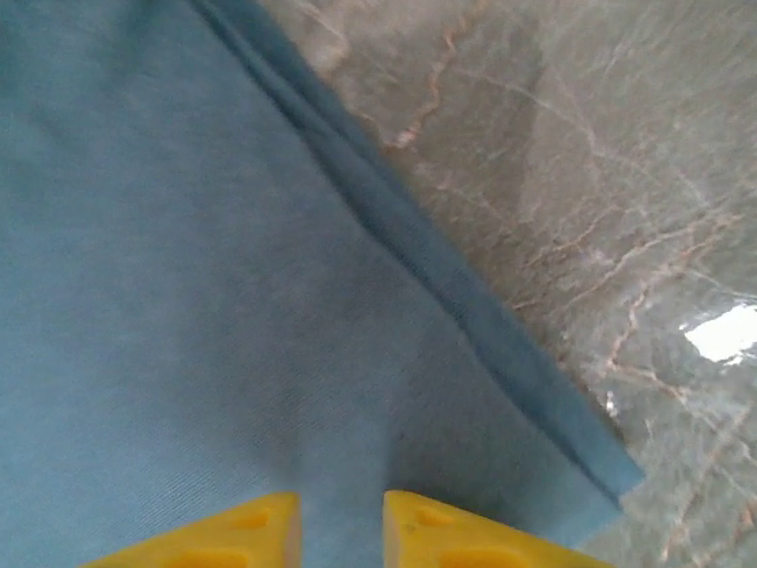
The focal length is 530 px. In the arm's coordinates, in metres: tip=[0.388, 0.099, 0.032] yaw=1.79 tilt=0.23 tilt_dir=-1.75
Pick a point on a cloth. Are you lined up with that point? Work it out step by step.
Cloth: at (181, 305)
Going straight down, the gripper lands at: (355, 474)
Error right in the image ≈ -0.033 m
Error up in the image ≈ 0.033 m
Image right, in the arm's axes = (cos(yaw), sin(yaw)) = (cos(1.79), sin(1.79)) = (-0.217, 0.976)
Image up, in the arm's axes = (-sin(yaw), cos(yaw)) = (-0.976, -0.217)
Move = error right × image right + error up × image up = -0.033 × (-0.217, 0.976) + 0.033 × (-0.976, -0.217) = (-0.025, -0.039) m
New position = tip + move = (0.388, 0.099) + (-0.025, -0.039) = (0.363, 0.060) m
Distance to move = √((-0.025)² + (-0.039)²) = 0.046 m
Lined up (within 0.02 m)? 0.046 ≥ 0.02, so no
